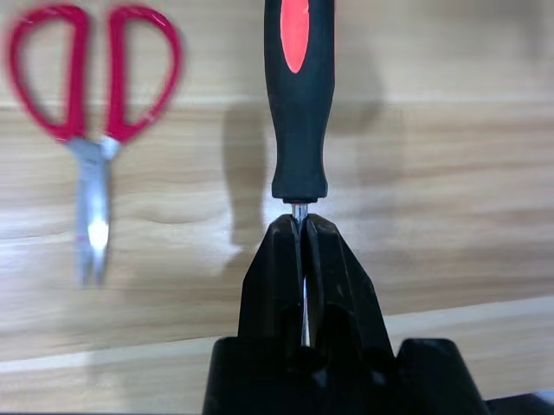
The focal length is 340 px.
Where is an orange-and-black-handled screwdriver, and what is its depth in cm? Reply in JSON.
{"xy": [299, 96], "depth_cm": 10.9}
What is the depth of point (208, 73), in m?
0.21
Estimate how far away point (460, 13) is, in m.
0.24
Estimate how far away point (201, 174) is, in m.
0.20
